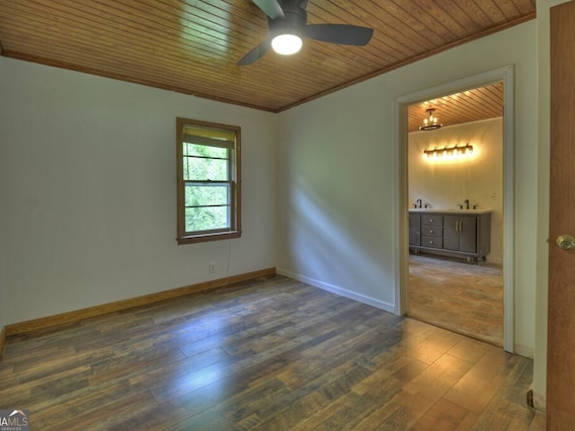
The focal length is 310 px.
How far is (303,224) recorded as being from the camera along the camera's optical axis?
426cm

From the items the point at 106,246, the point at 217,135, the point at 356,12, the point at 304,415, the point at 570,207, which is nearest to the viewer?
the point at 570,207

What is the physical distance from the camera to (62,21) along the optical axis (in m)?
2.23

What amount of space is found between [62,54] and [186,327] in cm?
272

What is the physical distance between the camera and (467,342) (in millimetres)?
2539

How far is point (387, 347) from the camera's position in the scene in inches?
97.1

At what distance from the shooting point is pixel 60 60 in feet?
9.36

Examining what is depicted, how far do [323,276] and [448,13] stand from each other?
9.73 ft

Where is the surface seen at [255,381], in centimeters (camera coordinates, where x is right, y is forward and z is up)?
(-21, 204, -111)

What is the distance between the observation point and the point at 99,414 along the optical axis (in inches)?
69.0

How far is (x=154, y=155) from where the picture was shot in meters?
3.55

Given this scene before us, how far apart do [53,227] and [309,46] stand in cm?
292

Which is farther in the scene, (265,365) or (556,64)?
(265,365)

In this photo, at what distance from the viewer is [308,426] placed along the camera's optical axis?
1639 millimetres

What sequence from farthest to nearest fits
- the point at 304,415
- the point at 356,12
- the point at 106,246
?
the point at 106,246
the point at 356,12
the point at 304,415

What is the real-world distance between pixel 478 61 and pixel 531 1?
0.49m

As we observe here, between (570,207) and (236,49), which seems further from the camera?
(236,49)

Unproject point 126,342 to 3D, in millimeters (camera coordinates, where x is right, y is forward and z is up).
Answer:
(-1377, 2612, -1086)

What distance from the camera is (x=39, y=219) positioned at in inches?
113

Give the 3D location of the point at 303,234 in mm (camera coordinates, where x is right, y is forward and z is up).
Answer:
(222, 4273, -264)

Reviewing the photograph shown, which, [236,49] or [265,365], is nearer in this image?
[265,365]

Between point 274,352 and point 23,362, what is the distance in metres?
1.89

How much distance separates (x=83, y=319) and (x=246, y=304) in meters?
1.65
